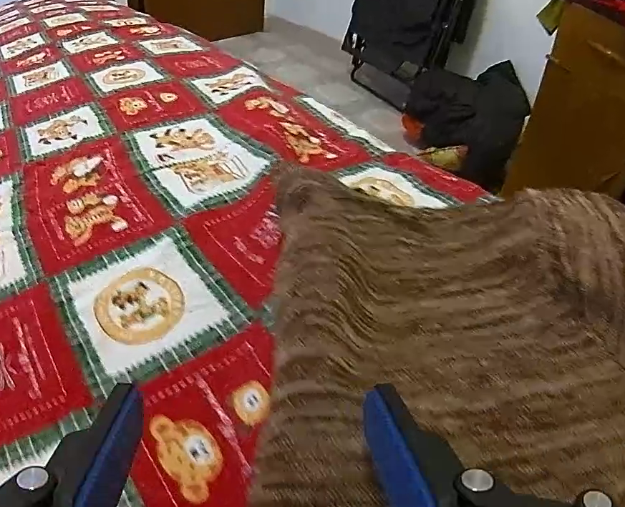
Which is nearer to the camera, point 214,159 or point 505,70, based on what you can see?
point 214,159

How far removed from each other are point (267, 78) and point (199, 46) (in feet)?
0.510

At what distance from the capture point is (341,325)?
0.506ft

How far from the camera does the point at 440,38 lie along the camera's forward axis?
150.8 cm

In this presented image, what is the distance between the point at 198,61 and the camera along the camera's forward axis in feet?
1.629

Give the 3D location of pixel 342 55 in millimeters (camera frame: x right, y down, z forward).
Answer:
(184, -1048, 2170)

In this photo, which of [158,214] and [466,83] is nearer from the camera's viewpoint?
[158,214]

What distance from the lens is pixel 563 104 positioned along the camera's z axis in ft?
2.982

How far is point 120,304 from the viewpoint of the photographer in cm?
22.0

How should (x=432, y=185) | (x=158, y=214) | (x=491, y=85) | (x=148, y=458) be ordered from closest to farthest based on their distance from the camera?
(x=148, y=458) → (x=158, y=214) → (x=432, y=185) → (x=491, y=85)

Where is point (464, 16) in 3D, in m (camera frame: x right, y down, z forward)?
(0.613, -0.907, 1.451)

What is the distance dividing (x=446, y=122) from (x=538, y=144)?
40.9cm

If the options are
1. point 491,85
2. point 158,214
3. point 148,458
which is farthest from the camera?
point 491,85

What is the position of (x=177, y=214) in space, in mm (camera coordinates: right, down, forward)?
(-88, -26, 278)

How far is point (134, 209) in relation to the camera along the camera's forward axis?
0.912 feet

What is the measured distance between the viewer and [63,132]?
347 mm

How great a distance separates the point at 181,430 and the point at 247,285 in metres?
0.087

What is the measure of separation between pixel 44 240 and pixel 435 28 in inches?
64.63

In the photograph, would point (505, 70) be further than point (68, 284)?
Yes

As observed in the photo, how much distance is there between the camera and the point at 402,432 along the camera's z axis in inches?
3.61

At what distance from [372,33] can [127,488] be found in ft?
6.346

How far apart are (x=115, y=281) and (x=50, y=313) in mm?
42

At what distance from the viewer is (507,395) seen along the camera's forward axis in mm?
145
